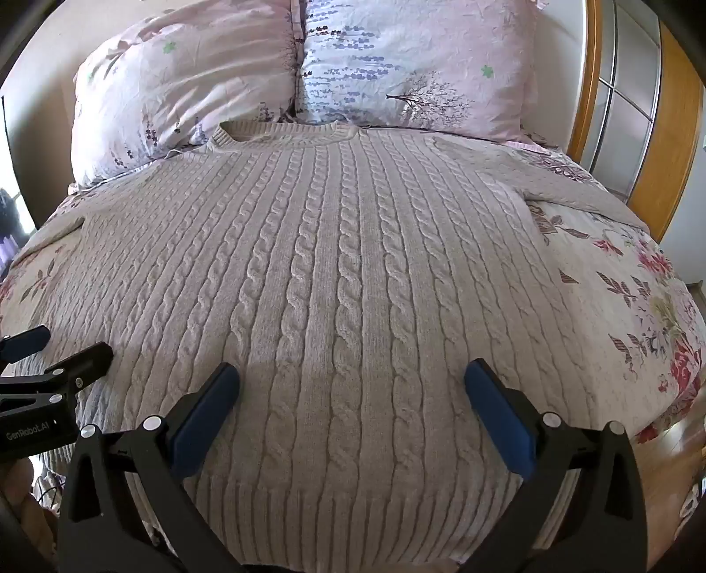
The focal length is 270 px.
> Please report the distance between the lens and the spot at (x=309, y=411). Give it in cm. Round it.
10
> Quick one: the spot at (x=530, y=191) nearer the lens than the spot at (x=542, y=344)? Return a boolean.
false
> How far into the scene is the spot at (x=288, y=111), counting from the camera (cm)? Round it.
37
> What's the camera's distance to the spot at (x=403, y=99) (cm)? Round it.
35
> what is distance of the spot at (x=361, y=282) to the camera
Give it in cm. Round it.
15
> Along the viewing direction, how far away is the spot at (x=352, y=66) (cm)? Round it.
32
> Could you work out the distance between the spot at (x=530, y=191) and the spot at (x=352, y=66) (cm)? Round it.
31
